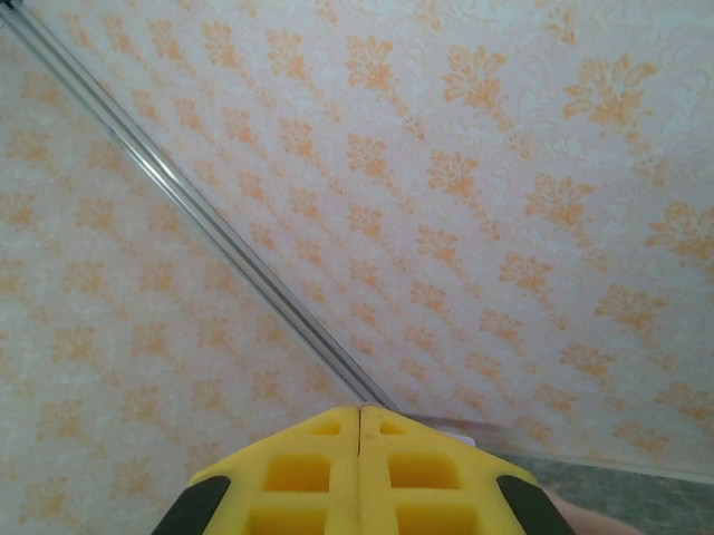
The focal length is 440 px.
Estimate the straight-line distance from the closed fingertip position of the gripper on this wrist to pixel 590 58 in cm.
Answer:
29.0

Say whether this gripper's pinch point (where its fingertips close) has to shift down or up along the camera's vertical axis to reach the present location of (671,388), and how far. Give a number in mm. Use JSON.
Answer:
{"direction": "down", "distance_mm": 85}

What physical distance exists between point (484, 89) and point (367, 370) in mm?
564

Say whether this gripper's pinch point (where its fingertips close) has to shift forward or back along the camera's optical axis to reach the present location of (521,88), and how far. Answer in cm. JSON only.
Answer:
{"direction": "forward", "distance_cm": 22.2}

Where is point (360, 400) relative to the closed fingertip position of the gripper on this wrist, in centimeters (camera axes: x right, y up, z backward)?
(-0.2, -21.8, -71.3)

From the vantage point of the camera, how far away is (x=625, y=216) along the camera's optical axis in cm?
33.4

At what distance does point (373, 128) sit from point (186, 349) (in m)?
0.45

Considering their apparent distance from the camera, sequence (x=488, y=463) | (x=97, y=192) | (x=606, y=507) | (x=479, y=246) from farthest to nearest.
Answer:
(x=97, y=192)
(x=606, y=507)
(x=479, y=246)
(x=488, y=463)

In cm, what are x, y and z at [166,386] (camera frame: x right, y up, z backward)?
(-28.4, -17.9, -63.2)

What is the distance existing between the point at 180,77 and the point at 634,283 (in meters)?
0.53

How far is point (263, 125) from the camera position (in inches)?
19.61

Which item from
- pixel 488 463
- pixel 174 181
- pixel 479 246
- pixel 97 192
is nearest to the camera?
pixel 488 463

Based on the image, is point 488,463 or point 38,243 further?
point 38,243

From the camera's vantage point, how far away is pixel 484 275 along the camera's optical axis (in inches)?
18.23

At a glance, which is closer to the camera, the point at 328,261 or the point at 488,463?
the point at 488,463

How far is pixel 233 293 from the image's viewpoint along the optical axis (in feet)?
2.35

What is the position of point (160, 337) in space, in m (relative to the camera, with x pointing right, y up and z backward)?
(-0.297, -0.108, -0.640)

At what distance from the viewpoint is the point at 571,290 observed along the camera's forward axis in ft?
1.34

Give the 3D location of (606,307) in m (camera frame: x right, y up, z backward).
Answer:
(0.225, -0.040, -0.399)

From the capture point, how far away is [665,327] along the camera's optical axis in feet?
1.24

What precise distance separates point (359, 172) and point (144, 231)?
1.247 feet

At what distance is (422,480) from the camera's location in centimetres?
7.2

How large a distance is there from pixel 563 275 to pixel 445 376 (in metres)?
0.29

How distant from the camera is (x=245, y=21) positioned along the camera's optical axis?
0.41 meters

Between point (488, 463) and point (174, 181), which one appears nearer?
point (488, 463)

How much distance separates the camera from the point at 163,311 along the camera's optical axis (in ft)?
2.13

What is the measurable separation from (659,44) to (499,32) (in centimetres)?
9.7
